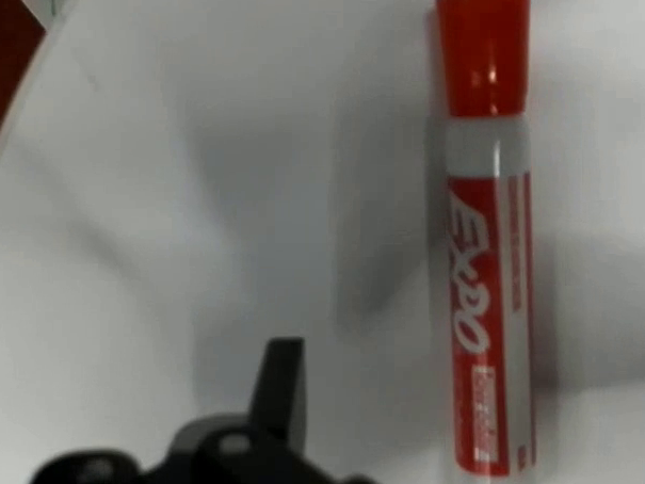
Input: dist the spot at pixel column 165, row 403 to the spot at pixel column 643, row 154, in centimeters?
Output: 12.4cm
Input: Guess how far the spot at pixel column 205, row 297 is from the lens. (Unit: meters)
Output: 0.180m
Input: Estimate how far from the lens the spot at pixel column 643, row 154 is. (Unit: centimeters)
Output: 17.3cm
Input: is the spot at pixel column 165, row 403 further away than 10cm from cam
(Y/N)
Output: Y
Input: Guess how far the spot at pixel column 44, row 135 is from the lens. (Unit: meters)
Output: 0.162m
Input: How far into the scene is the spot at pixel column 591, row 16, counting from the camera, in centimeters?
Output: 16.7cm
